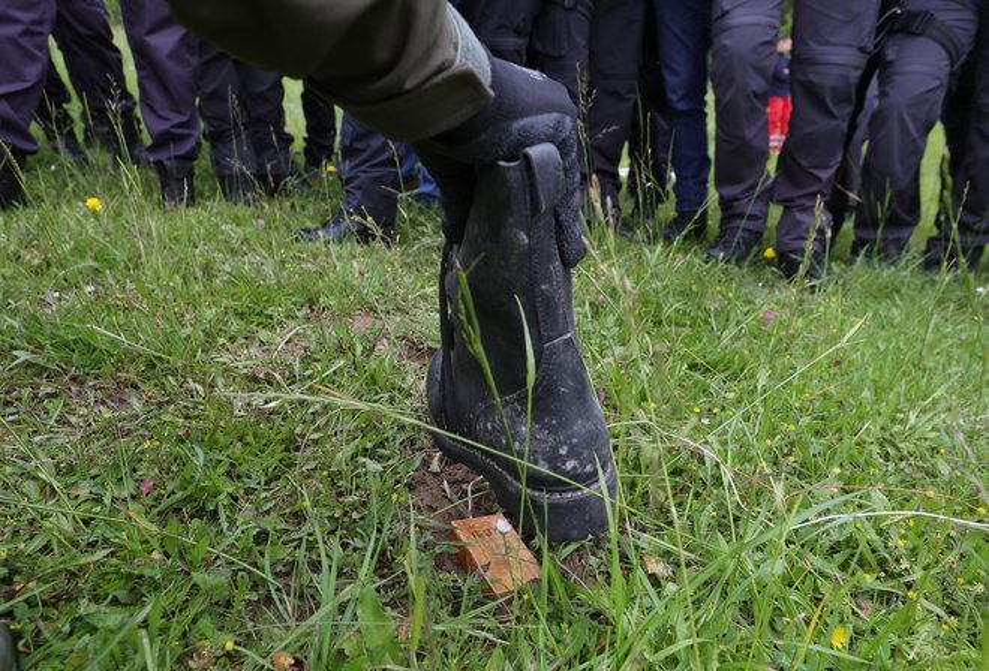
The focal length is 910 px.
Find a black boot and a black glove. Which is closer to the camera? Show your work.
Black boot: pixel (499, 360), depth ≈ 55.4 cm
Black glove: pixel (507, 141), depth ≈ 49.4 cm
Compare the depths: 49.4 < 55.4
Closer: black glove
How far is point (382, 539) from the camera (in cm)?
54.9
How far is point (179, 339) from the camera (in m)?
0.702
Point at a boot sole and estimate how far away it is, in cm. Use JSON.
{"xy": [540, 502], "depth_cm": 53.9}
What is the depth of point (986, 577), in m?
0.554
